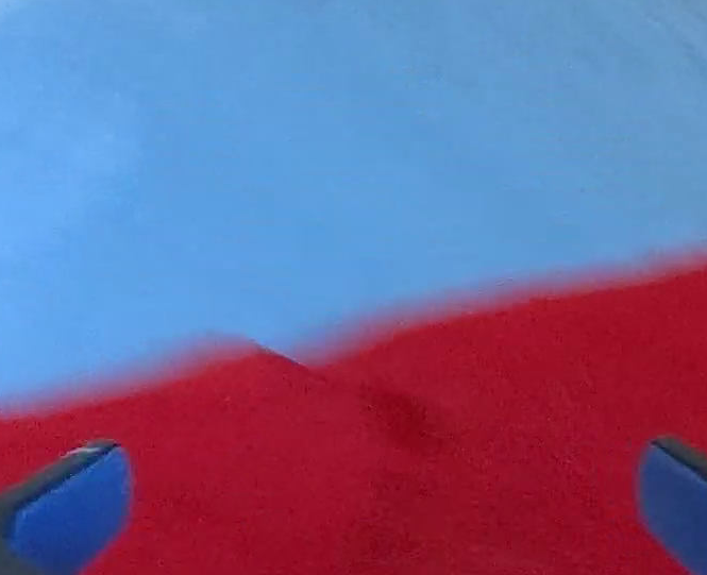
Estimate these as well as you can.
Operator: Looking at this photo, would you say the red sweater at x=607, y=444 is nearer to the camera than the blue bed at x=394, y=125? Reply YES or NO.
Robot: YES
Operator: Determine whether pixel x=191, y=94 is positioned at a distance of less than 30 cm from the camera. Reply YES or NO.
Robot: NO
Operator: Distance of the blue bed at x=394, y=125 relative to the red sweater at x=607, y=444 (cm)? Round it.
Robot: 26 cm
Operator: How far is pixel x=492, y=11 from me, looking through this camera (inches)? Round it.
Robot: 25 in
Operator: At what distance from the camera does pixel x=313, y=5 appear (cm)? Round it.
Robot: 66 cm
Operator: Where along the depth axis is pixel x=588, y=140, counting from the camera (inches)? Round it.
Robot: 17 in
